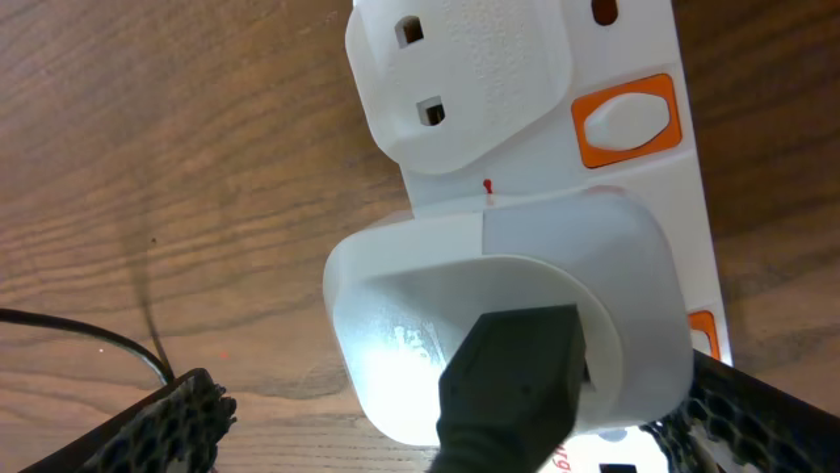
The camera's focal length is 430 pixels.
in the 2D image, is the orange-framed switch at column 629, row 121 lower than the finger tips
No.
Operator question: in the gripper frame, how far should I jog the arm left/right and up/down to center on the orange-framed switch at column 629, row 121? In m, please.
Right 0.045 m; up 0.056 m.
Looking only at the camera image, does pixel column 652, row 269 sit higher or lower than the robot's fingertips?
Higher.
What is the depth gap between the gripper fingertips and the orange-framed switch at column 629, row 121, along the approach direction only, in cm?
About 1.9 cm.
